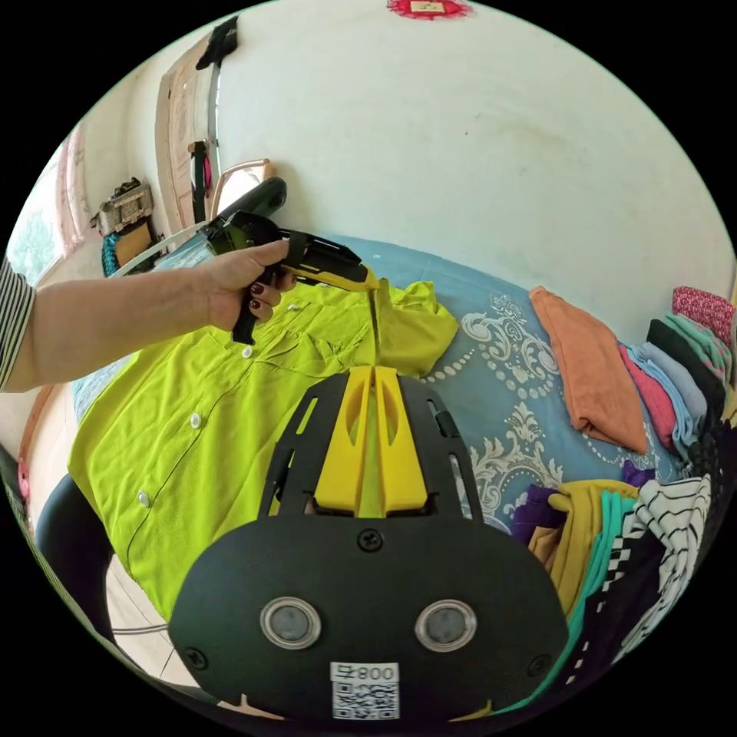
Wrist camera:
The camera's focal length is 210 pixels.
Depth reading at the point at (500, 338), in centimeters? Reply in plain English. About 42.2 centimetres.
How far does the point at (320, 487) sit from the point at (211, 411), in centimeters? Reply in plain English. It's about 29.9 centimetres.
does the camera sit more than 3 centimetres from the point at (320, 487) yep
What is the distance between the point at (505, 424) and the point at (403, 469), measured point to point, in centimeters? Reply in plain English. roughly 30.3 centimetres
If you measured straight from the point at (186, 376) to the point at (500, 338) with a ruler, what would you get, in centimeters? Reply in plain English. Close to 64.7 centimetres.
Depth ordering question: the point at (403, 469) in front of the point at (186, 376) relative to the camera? yep
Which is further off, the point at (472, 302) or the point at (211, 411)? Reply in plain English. The point at (472, 302), I'd say.
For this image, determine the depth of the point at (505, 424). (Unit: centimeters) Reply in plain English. Its depth is about 28.9 centimetres.
